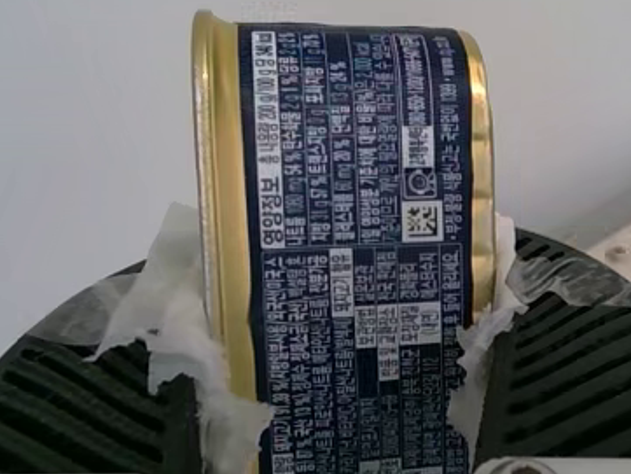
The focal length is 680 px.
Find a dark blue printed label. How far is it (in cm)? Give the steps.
Location: (357, 114)
Endpoints: (252, 277), (468, 268)
Size in the image = √((468 − 252)² + (277 − 268)²) = 216 px
Physical size ≈ 3.3 cm
Distance from the camera = focal length × physical size ÷ size in the image = 680 × 3.3 ÷ 216 = 10.4 cm
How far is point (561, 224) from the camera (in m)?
0.521
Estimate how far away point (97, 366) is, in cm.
9.5
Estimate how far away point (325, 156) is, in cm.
10.3
